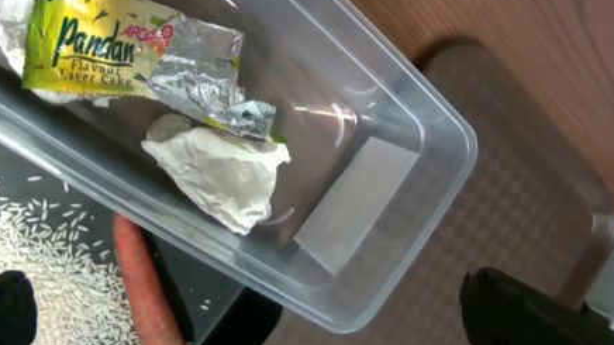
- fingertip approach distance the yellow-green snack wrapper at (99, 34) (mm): 151
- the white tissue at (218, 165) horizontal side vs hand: left
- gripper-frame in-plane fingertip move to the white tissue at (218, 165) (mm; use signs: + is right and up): -15, -60
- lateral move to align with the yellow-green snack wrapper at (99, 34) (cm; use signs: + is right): -7.1
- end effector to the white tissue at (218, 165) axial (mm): 156
